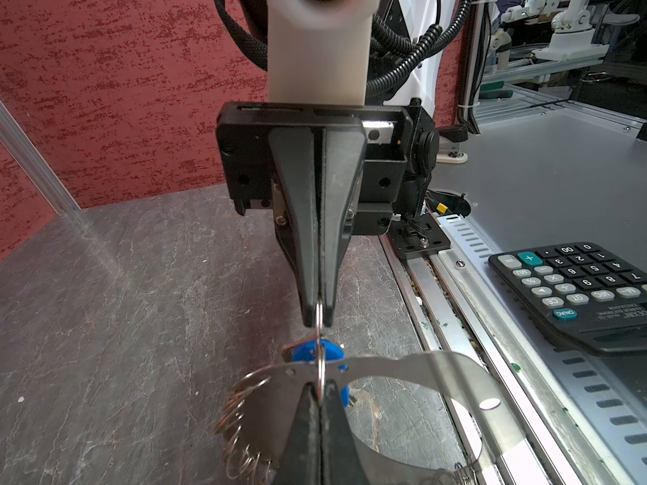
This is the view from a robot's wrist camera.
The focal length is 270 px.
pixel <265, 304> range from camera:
0.34m
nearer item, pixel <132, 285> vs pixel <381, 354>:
Pixel <381, 354>
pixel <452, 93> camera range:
0.64m
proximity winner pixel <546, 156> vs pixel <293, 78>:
Pixel <293, 78>
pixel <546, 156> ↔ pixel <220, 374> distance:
0.63m
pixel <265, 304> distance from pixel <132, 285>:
0.22m
